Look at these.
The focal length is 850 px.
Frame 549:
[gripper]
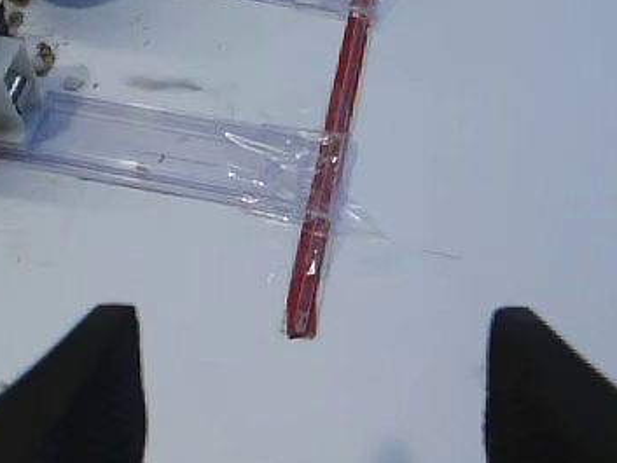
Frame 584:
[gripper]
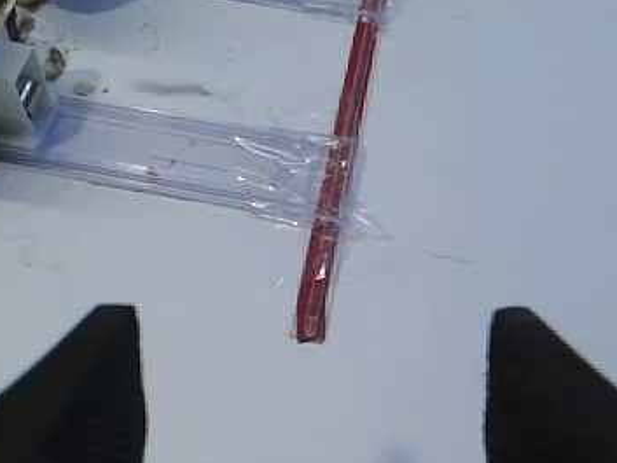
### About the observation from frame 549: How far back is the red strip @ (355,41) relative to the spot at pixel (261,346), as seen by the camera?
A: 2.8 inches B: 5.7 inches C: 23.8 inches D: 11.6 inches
A: 2.8 inches

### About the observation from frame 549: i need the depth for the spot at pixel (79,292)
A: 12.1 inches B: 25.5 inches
A: 12.1 inches

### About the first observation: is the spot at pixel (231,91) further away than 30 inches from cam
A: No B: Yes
A: No

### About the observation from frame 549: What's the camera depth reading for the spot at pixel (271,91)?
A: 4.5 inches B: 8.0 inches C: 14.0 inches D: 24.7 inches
C: 14.0 inches

